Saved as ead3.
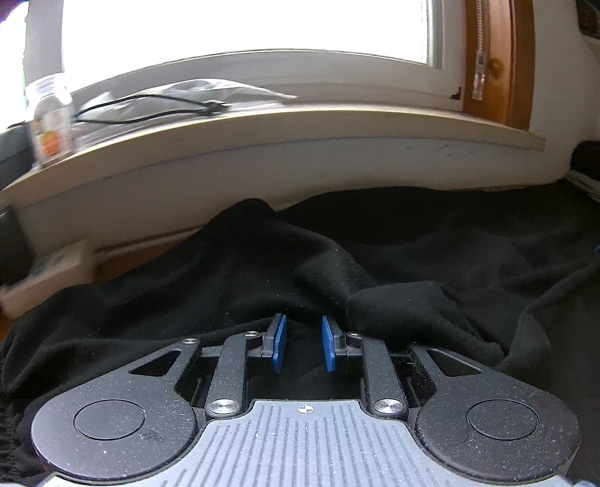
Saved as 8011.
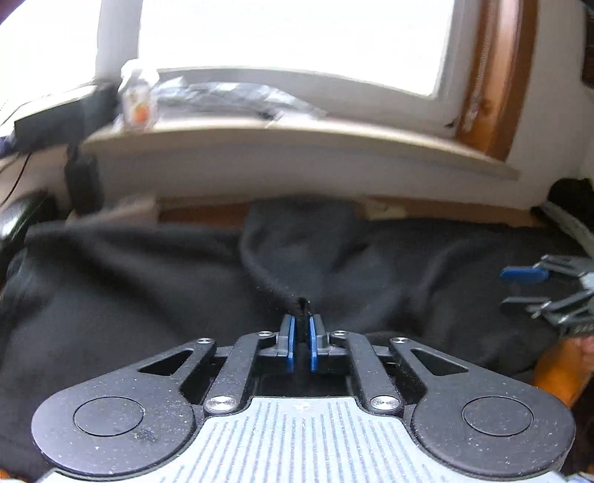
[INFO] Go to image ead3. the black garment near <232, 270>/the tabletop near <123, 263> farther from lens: the tabletop
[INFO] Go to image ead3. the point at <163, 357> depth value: 79 mm
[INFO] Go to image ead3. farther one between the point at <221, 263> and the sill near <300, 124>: the sill near <300, 124>
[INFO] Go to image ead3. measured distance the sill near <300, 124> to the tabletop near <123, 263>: 212 mm
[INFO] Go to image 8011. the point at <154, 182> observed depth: 349 mm
